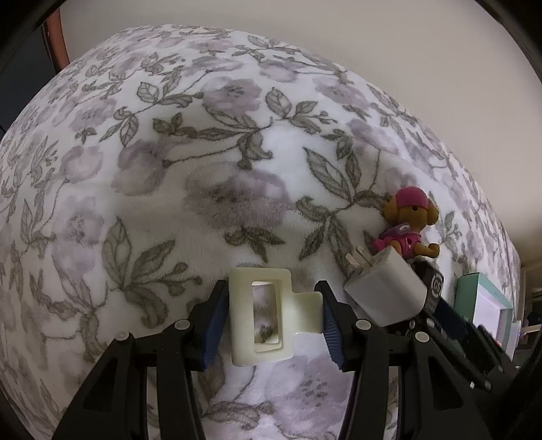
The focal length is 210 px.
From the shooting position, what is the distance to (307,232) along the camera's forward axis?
0.143 meters

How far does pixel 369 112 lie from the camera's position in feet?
0.672

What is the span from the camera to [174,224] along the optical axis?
0.128m

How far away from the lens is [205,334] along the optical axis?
7.1 centimetres

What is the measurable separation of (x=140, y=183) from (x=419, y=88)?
389mm

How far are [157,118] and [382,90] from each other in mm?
316

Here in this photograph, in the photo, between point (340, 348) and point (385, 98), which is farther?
point (385, 98)

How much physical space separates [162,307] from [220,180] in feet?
0.311

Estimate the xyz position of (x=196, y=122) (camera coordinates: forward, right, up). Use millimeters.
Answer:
(156, -64, 97)

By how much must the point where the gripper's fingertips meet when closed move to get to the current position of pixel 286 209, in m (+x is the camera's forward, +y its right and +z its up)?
(0.015, 0.011, 0.051)

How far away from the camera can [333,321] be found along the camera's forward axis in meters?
0.081

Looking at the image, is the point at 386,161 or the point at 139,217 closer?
the point at 139,217

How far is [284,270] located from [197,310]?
50 millimetres

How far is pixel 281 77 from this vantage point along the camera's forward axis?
0.197 metres

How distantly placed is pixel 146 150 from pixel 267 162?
10.2 centimetres

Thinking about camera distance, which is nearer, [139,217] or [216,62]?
[139,217]

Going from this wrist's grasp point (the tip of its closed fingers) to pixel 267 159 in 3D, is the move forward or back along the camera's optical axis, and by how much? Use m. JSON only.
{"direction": "forward", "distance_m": 0.024}

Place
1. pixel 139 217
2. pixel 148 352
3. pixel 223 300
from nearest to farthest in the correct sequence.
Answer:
1. pixel 148 352
2. pixel 223 300
3. pixel 139 217

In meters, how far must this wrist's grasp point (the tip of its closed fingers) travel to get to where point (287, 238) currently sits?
0.034

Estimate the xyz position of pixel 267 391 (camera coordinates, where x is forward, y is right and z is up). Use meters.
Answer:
(0.106, -0.002, -0.103)

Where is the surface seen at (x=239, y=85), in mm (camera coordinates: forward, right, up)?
(180, -33, 157)

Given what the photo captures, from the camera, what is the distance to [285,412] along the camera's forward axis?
4.05 inches

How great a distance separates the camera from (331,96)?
0.656 feet

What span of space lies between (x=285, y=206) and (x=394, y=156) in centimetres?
14.6

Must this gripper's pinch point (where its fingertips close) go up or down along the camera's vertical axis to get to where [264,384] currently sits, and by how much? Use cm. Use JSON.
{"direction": "down", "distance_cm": 6.3}

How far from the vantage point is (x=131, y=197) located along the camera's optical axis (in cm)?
12.6

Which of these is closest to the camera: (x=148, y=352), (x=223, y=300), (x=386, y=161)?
(x=148, y=352)
